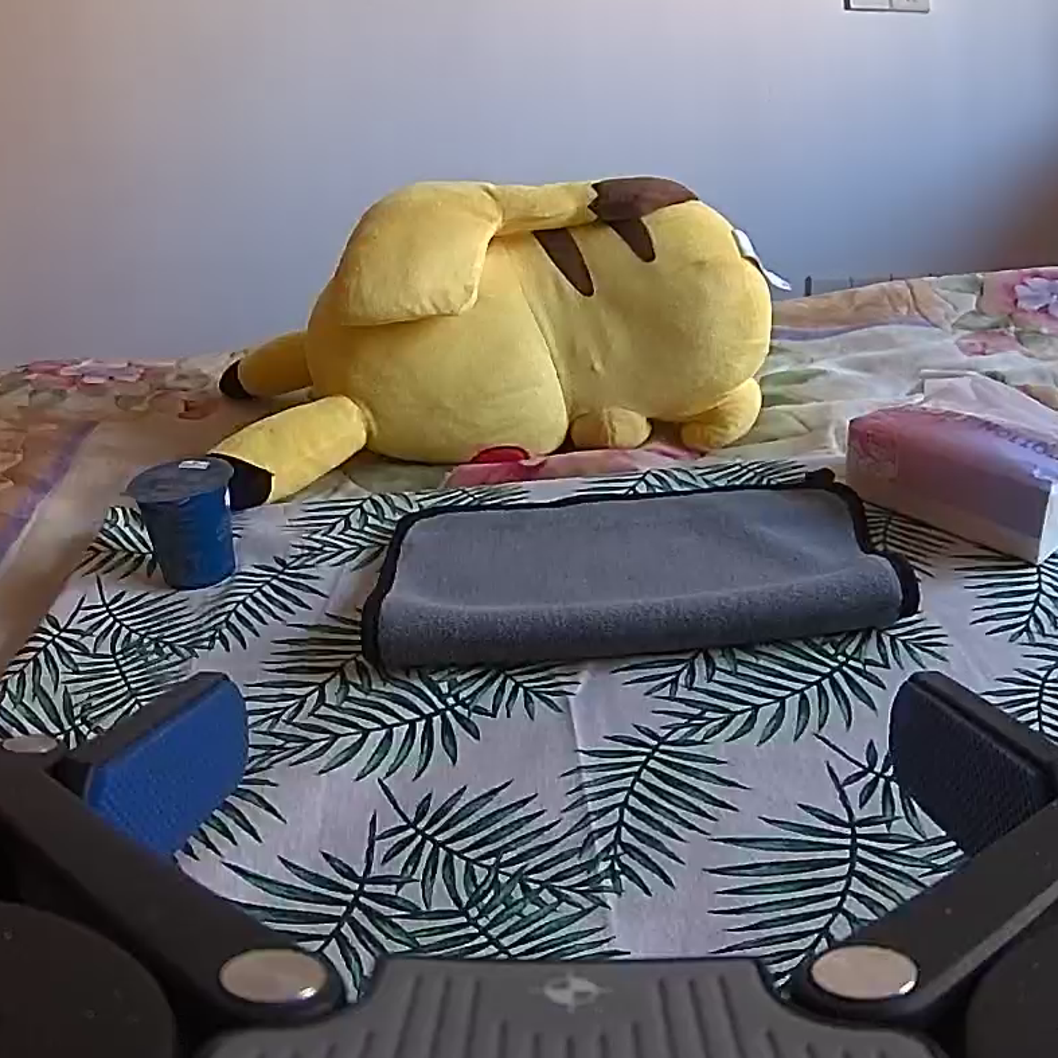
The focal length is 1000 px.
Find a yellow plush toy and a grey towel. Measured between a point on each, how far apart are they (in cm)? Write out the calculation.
Yellow plush toy: at (480, 316), depth ≈ 77.0 cm
Grey towel: at (592, 577), depth ≈ 56.7 cm
Offset across the image ≈ 19.4 cm
Depth offset = 77.0 - 56.7 = 20.3 cm
Total distance = √(offset across the image² + depth offset²) = √(19.4² + 20.3²) = 28.1 cm
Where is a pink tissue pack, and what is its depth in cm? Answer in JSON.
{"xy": [972, 456], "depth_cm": 58.7}
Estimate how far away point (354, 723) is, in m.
0.46
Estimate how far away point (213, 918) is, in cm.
6.6
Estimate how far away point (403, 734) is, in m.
0.45
